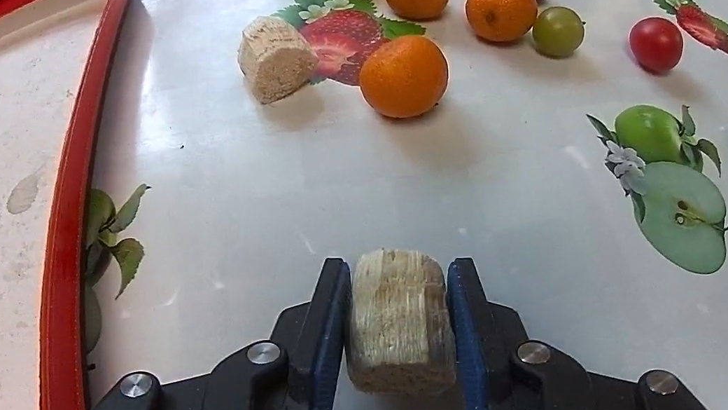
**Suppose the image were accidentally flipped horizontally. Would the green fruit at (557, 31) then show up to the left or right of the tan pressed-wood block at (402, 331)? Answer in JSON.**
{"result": "left"}

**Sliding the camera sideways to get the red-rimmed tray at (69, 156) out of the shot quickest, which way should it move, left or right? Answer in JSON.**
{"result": "right"}

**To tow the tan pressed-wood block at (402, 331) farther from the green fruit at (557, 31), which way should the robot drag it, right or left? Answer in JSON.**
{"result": "left"}

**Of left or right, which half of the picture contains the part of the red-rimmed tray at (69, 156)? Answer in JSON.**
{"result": "left"}

